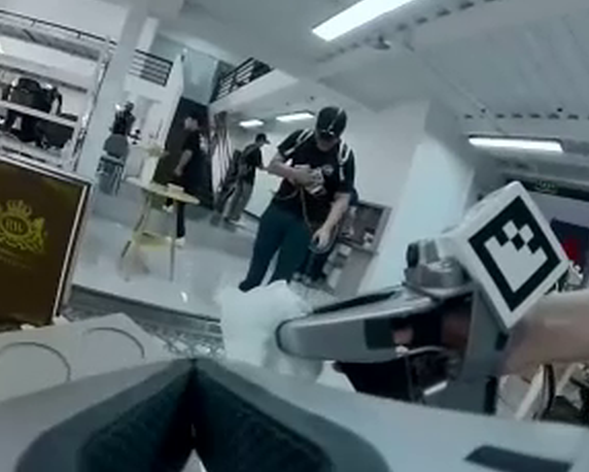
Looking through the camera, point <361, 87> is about 420 cm away.
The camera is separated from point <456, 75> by 326 cm.
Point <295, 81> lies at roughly 417 cm from the camera.
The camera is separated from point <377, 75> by 373 cm.
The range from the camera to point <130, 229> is 327 cm.
